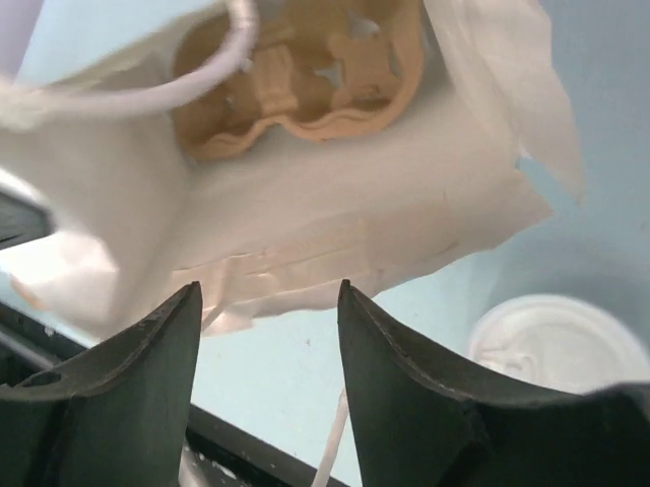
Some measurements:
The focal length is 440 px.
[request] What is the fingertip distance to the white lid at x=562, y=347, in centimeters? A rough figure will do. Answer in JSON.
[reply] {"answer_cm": 19}
